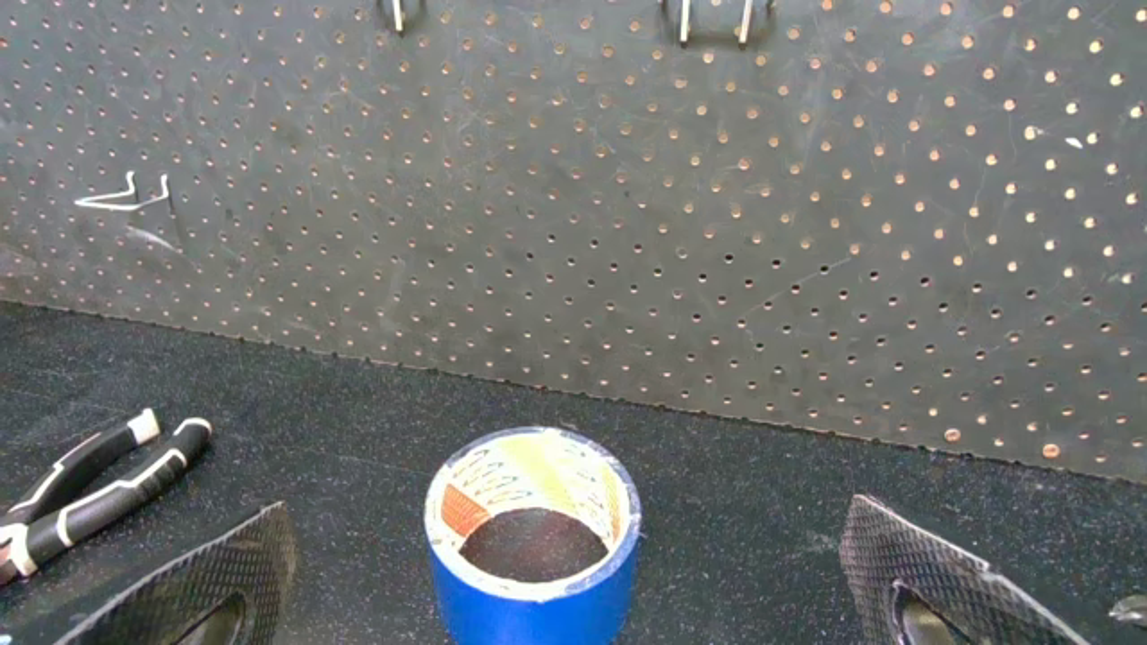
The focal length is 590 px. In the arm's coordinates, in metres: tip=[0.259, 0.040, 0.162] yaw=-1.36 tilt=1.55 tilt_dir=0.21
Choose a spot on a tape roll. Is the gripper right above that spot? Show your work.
Tape roll: at (531, 468)
Spot straight below the gripper: below the picture
Gap right in the picture ≈ -0.017 m
Gap up in the picture ≈ 0.146 m
Picture right, in the arm's axes = (cos(yaw), sin(yaw)) = (cos(-1.36), sin(-1.36)) = (0.209, -0.978)
Picture up, in the arm's axes = (-sin(yaw), cos(yaw)) = (0.978, 0.209)
Move = gap right * picture right + gap up * picture up = -0.017 * (0.209, -0.978) + 0.146 * (0.978, 0.209) = (0.139, 0.047) m
New position = tip + move = (0.259, 0.040) + (0.139, 0.047) = (0.398, 0.087) m
Length of the move = sqrt(0.139^2 + 0.047^2) = 0.147 m
Lined up (within 0.02 m)? 0.147 >= 0.02, so no
